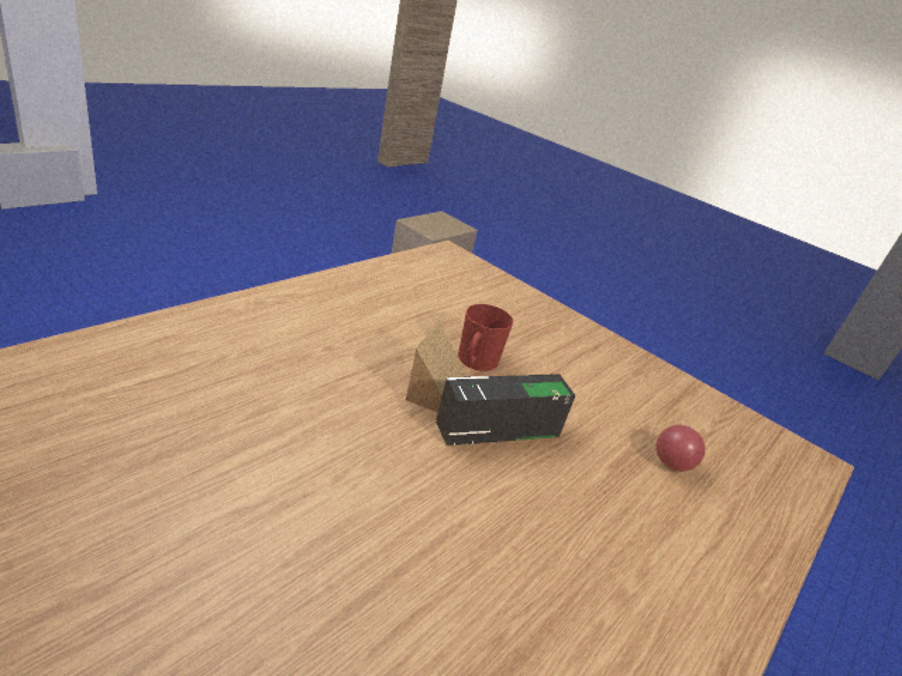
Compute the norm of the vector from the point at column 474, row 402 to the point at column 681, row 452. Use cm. 30.4
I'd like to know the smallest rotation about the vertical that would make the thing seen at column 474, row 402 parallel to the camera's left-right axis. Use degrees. 18
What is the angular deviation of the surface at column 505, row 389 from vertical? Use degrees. 90
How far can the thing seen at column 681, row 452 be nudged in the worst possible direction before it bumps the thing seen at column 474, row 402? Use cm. 13.6
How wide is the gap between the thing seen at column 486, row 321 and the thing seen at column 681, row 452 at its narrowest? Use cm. 27.4
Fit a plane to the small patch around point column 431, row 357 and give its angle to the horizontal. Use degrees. 50
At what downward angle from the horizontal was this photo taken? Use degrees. 31
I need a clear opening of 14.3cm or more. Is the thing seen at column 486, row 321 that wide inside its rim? No
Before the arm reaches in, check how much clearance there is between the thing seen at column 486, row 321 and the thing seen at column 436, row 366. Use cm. 1.4
